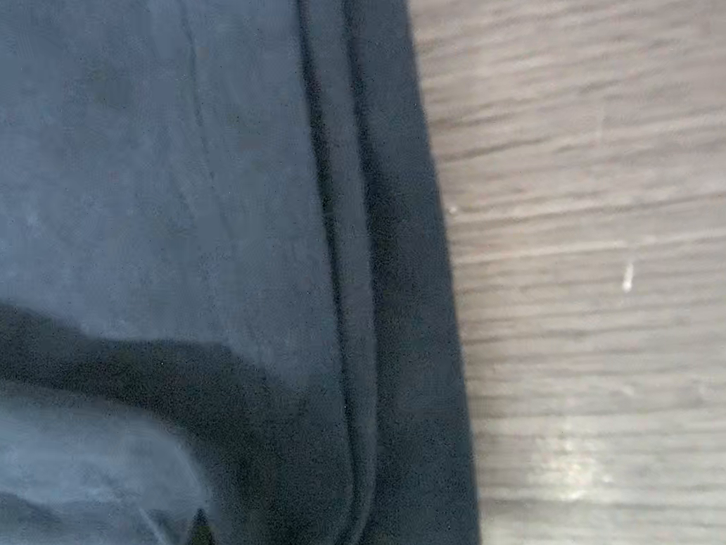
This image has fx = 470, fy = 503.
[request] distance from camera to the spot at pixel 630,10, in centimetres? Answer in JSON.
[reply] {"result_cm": 7.9}
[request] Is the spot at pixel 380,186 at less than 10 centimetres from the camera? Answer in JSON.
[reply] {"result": true}
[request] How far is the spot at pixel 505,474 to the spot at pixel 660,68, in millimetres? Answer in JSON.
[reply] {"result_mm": 71}
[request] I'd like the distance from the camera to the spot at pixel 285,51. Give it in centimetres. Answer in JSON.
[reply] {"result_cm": 7.8}
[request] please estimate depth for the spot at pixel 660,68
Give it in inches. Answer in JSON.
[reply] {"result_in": 3.2}
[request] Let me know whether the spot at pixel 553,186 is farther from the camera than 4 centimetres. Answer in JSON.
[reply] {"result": true}
